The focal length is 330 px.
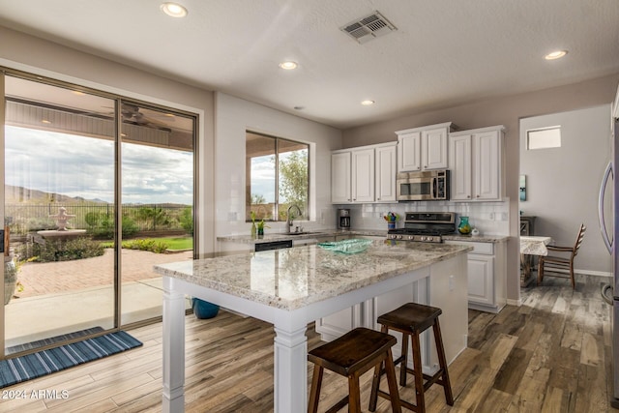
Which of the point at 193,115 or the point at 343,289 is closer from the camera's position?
the point at 343,289

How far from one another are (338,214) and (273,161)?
167cm

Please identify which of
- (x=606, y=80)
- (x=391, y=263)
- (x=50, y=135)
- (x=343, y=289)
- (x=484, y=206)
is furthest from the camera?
(x=484, y=206)

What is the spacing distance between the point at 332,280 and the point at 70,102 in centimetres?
306

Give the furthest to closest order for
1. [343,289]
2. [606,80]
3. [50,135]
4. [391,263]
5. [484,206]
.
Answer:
[484,206], [606,80], [50,135], [391,263], [343,289]

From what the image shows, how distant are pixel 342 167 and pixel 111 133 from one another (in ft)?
11.4

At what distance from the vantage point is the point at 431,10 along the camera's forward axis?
2.39 m

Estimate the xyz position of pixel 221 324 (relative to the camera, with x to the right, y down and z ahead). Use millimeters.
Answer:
(-930, 1240, 3504)

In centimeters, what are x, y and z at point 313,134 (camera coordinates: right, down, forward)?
(7, -117, 546)

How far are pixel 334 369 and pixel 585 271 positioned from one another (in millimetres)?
6803

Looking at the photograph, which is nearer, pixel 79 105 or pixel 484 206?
pixel 79 105

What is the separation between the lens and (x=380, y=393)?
1890 millimetres

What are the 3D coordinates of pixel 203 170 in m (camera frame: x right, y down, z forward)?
(-1.26, -0.43, 3.96)

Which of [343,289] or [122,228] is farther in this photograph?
[122,228]

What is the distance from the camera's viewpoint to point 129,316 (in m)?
3.42

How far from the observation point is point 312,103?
454 centimetres

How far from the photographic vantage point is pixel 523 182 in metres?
6.77

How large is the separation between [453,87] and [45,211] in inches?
171

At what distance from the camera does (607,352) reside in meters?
2.78

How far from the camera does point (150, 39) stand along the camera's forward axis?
278cm

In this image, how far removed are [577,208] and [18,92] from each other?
8214 mm

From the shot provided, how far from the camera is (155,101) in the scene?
3564 mm

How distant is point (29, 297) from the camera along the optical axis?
2.84 m
